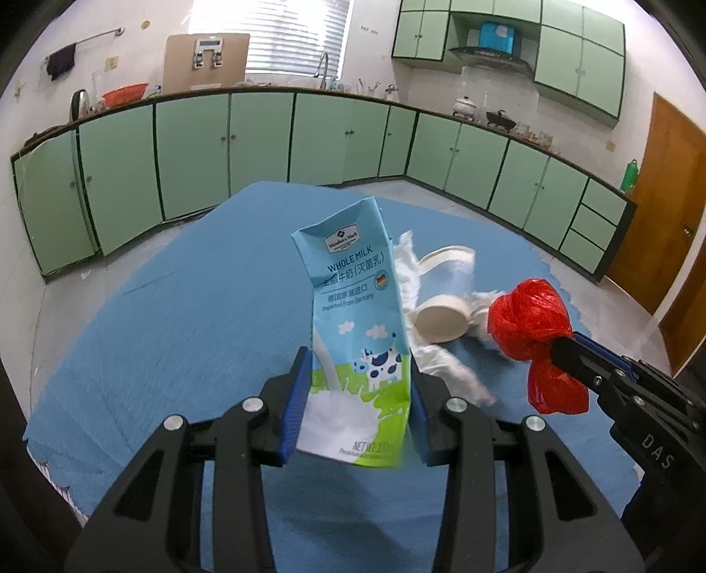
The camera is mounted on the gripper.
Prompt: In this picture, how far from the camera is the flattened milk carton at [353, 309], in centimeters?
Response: 11.3 cm

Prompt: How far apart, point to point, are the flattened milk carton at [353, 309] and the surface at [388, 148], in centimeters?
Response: 238.5 cm

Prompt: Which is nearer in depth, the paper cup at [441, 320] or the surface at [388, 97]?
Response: The paper cup at [441, 320]

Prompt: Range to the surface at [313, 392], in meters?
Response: 0.106 m

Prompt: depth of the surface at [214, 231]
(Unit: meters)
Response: 0.315 m

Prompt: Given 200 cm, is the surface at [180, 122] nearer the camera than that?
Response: Yes

